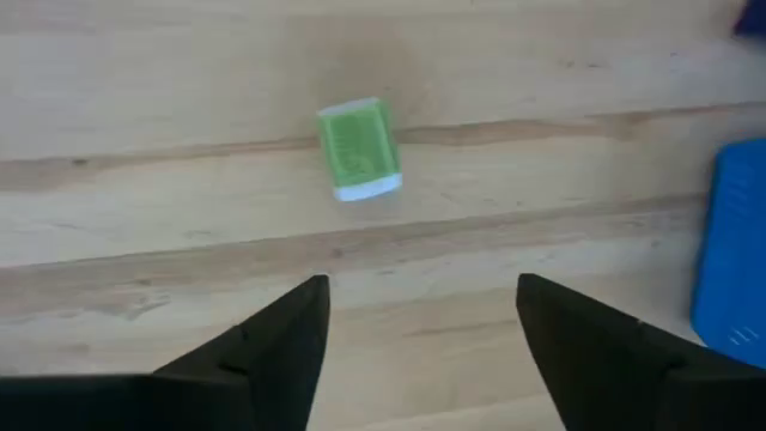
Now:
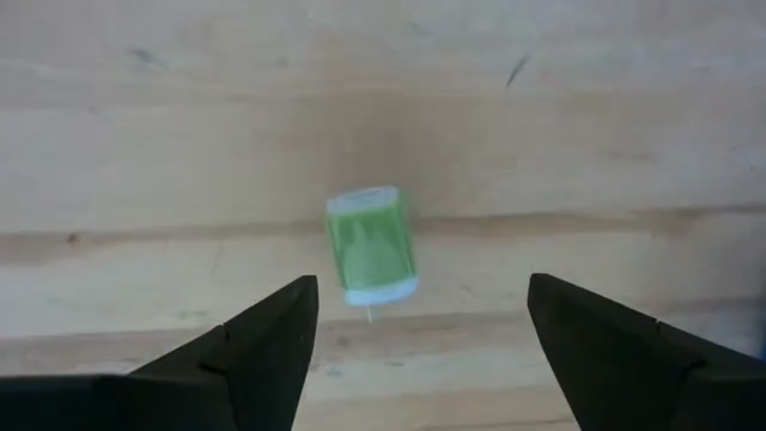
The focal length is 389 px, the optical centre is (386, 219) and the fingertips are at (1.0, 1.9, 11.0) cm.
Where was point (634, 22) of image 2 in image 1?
out of view
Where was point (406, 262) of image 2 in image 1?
[391, 159]
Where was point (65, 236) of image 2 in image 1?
[69, 160]
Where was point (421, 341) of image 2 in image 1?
[409, 249]
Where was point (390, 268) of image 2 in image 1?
[377, 164]
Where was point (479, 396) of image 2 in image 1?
[464, 300]
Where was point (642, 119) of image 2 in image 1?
[589, 30]
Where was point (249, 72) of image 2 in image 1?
out of view
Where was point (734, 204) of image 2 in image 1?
[673, 108]
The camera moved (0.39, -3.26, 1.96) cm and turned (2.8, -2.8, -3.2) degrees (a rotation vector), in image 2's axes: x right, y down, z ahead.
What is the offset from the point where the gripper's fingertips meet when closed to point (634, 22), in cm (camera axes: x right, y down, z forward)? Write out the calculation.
Match in image 1: out of view, so can't triangulate
Estimated depth ≈ 14.1 cm
Right of the camera ≈ 9.2 cm
Down from the camera ≈ -7.3 cm
From the fingertips = (right, down, depth) − fingertips = (9.2, -7.3, 14.1) − (1.0, 1.9, 11.0) = (8.2, -9.2, 3.1) cm
Is that point where the fingertips would close? no
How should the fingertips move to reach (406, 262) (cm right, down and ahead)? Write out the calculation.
Match in image 1: (391, 159)
Lens distortion: small
With the camera's turn undone = (391, 159) rotated by (-2.8, 2.8, 3.2) degrees = (413, 179)
Parallax in y = 179 − 262 = -83 px
Pixels from centre = 179 − 219 = -40 px
Depth = (focal length × move down − pixels from centre × move ahead) ÷ parallax = (389 × (-3.26) − (-40) × 1.96) ÷ (-83) = (-1268.14 − (-78.4)) ÷ (-83) = -1189.74 ÷ (-83) = 14.3 cm
Right of the camera = (x − centre x) × depth ÷ focal length = (406 − 386) × 14.3 ÷ 389 = 0.7 cm
Down from the camera = (y − centre y) × depth ÷ focal length = (262 − 219) × 14.3 ÷ 389 = 1.6 cm
From the fingertips = (right, down, depth) − fingertips = (0.7, 1.6, 14.3) − (1.0, 1.9, 11.0) = (-0.3, -0.3, 3.3) cm
Is that point where the fingertips would close? no
